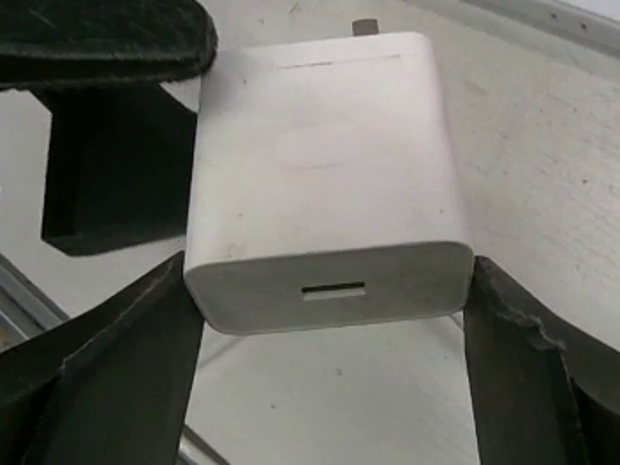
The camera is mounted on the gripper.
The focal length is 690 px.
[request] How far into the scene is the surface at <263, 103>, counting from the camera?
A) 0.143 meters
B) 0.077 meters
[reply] A
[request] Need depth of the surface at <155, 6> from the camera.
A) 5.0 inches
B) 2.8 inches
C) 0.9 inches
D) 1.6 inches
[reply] A
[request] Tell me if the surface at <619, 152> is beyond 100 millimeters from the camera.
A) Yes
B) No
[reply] A
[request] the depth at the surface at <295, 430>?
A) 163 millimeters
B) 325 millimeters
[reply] B
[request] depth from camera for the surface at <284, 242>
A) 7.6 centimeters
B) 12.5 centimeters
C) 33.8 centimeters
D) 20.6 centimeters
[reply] B
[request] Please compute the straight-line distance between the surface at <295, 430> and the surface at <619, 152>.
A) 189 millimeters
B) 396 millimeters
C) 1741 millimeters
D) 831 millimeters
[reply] A
